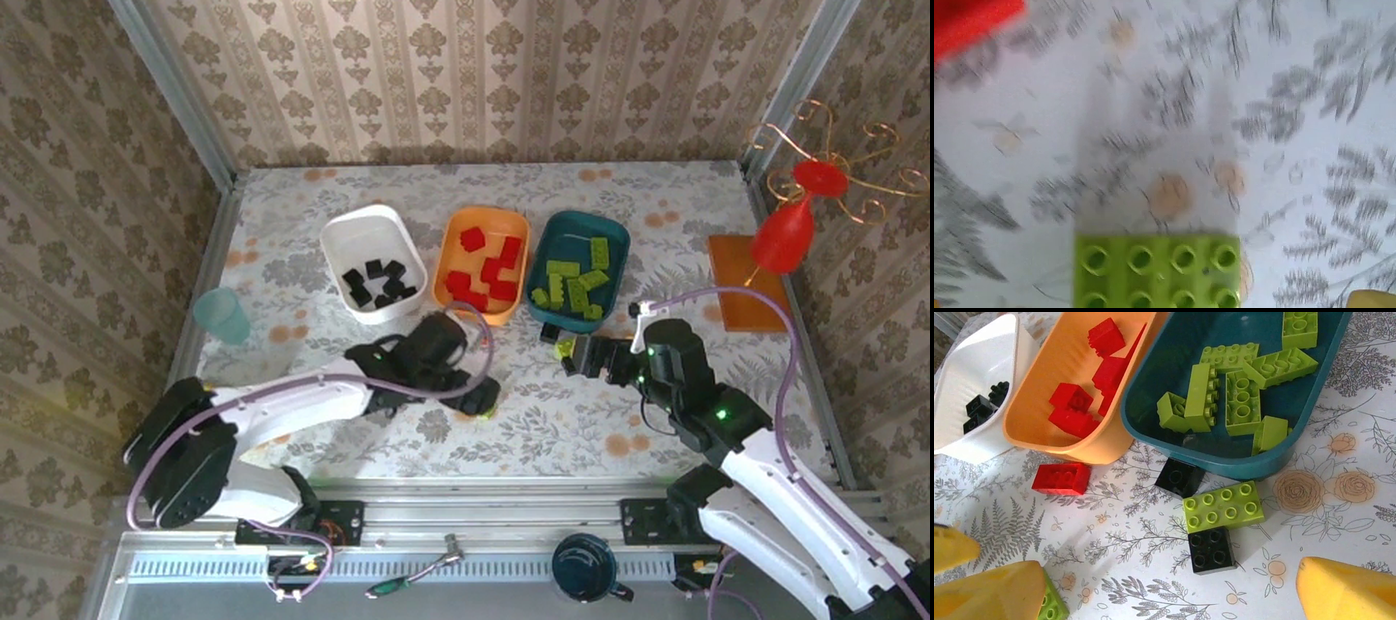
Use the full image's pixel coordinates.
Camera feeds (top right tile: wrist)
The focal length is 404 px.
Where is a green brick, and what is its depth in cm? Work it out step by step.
Pixel: (1157, 278)
Opposite edges: (1074, 279), (1241, 279)
Span in the image = 1241 - 1074 = 167 px
Physical span ~ 6.3 cm
Distance from the camera = focal length * physical span / span in the image = 404 * 6.3 / 167 = 15.2 cm
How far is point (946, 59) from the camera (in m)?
0.151
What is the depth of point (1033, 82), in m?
0.156
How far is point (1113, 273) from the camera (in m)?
0.145
